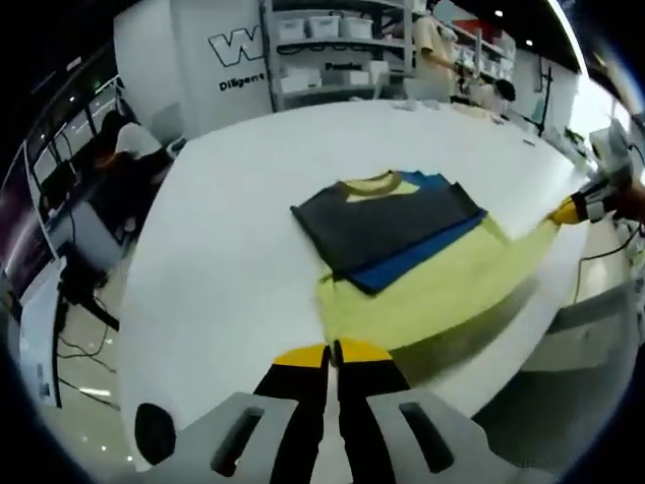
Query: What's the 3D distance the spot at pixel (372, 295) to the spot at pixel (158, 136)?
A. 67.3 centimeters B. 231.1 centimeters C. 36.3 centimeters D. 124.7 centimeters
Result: B
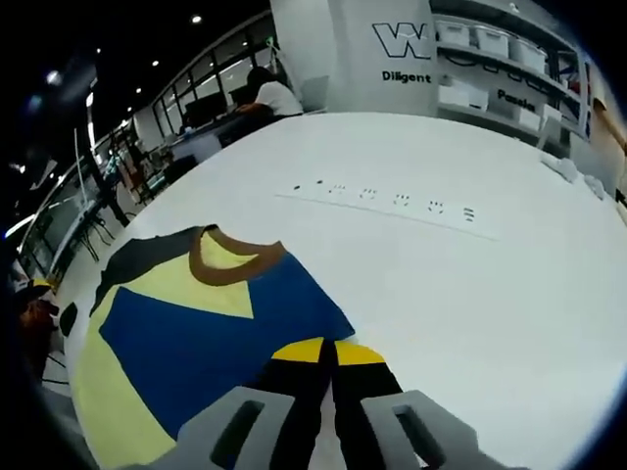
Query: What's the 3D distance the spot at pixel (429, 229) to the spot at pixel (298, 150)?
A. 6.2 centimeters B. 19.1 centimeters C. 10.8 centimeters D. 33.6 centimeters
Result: D
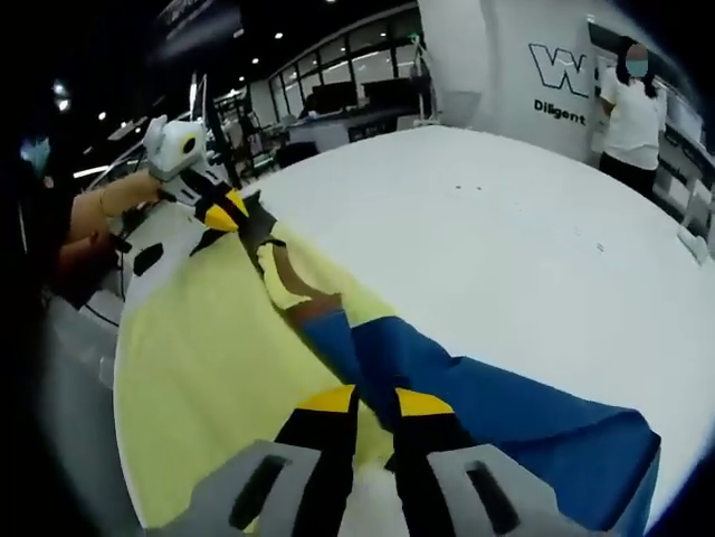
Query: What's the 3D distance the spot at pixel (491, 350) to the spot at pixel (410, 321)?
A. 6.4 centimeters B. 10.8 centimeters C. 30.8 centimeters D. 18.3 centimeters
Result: A
